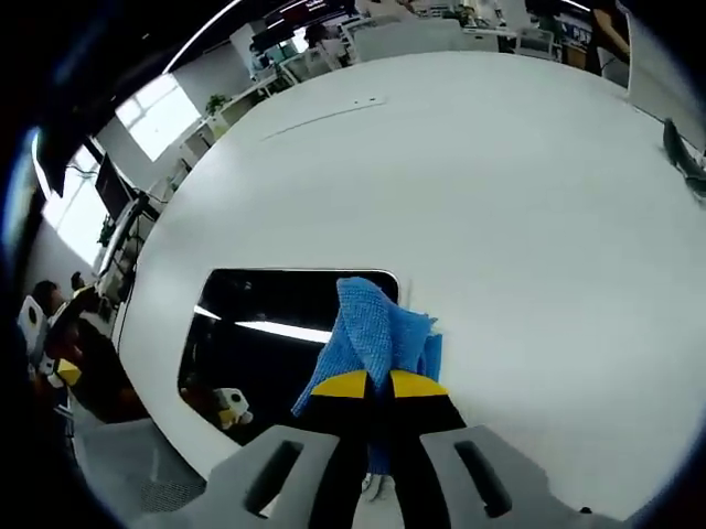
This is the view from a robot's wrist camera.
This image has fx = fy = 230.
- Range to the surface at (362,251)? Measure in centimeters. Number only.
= 18.2
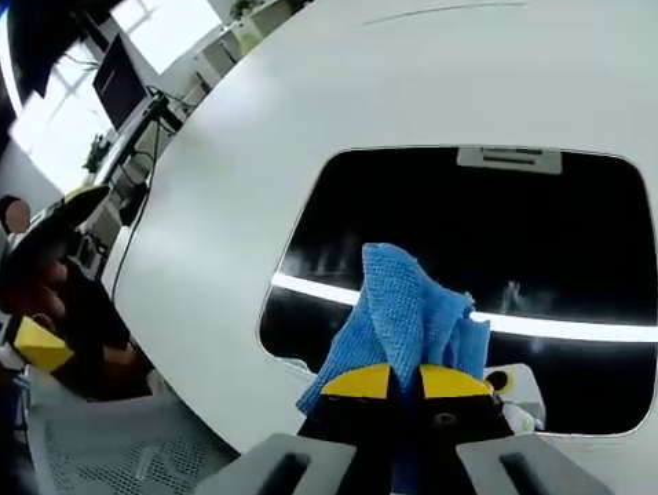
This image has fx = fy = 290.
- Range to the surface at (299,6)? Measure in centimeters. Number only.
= 315.3
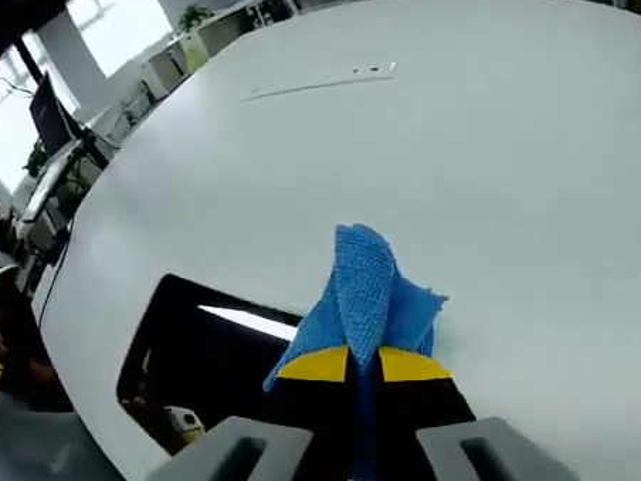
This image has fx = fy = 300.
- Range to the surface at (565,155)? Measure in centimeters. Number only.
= 20.2
